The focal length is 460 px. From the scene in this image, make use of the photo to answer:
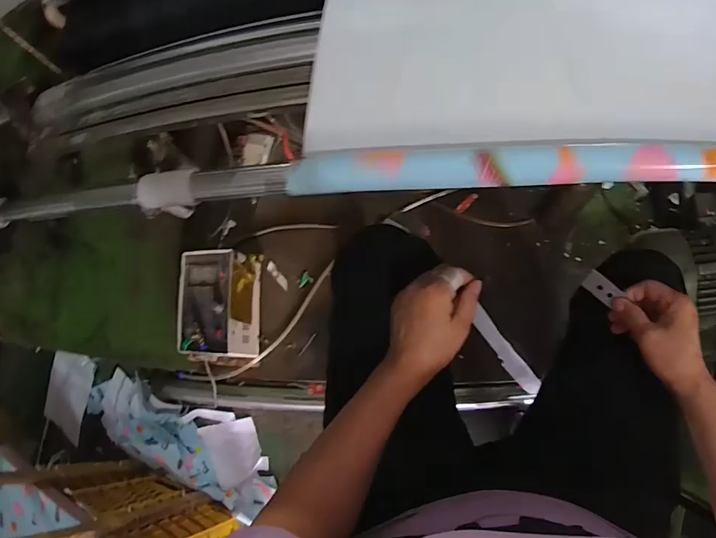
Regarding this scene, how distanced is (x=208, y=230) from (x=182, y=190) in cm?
77.0

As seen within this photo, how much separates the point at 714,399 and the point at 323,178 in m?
0.37

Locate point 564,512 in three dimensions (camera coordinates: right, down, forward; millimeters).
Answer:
(156, 214, 325)

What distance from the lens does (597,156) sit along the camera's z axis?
0.899 feet

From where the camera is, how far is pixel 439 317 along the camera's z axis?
16.52 inches

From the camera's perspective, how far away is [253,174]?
347 millimetres

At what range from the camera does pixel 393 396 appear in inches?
16.13

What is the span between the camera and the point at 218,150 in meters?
1.10

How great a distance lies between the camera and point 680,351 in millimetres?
327

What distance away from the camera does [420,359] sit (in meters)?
0.42

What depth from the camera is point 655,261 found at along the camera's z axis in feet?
1.50

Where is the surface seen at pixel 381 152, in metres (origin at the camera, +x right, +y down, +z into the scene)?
(0.015, -0.080, 0.314)

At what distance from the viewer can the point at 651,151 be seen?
263mm

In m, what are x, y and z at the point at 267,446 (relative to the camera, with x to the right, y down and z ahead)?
(-0.266, 0.456, 1.141)
